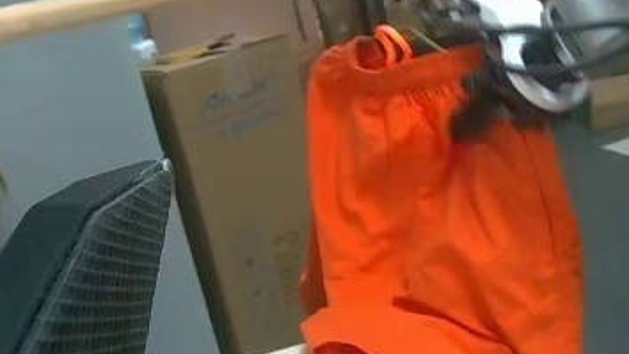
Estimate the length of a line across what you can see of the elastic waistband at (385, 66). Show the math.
Actual size: about 11.1 cm
Opposite edges: (316, 61), (468, 73)
Size in pixels = sqrt((468 - 316)^2 + (73 - 61)^2) = 152 px
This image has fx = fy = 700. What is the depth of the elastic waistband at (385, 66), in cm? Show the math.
Distance from the camera = focal length * actual size / size in pixels = 700 * 11.1 / 152 = 51.1 cm
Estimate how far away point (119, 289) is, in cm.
8.2
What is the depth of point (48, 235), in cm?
7.3
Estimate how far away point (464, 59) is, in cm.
48.9
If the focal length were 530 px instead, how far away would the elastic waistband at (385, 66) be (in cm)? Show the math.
Distance from the camera = focal length * actual size / size in pixels = 530 * 11.1 / 152 = 38.7 cm
